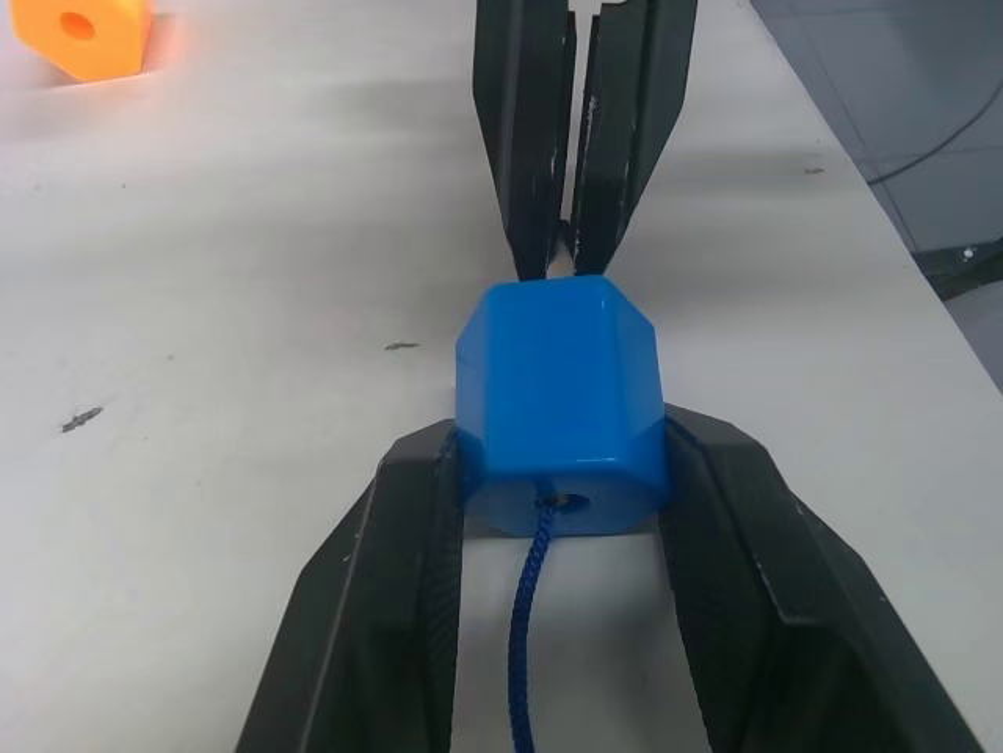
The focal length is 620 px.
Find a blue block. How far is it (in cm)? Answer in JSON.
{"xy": [558, 385], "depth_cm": 8.2}
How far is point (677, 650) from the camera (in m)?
0.086
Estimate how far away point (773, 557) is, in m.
0.061
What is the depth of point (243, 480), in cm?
10.6
